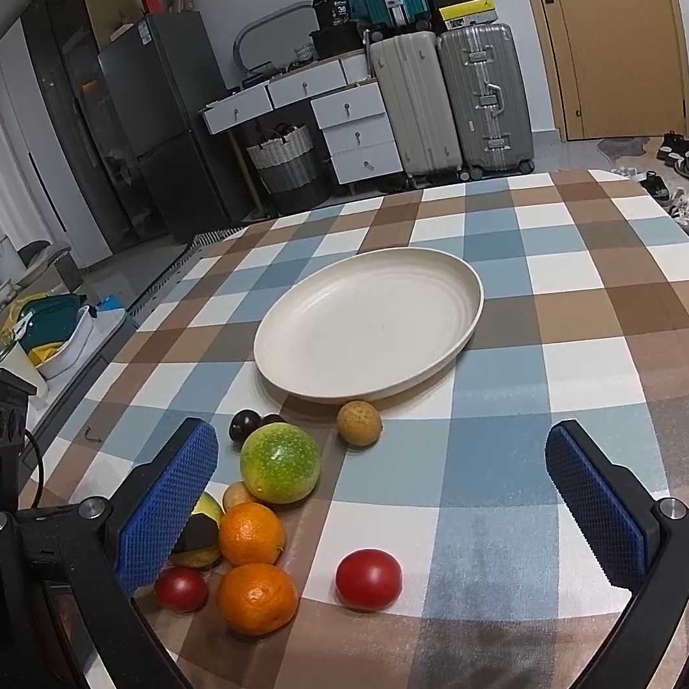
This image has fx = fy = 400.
<question>will need to grip the small tan fruit at (357,419), how wide is it
Give it in centimetres. A rough figure will do. Number only.</question>
<answer>3</answer>
<question>Looking at this photo, what's the depth of the small tan fruit at (357,419) in centimetres? A rough figure will do. Number only.</question>
<answer>24</answer>
<question>how far between the green fruit at (281,454) and the plate at (375,322)
Give it in centimetres. A rough figure will do. Number only.</question>
<answer>17</answer>
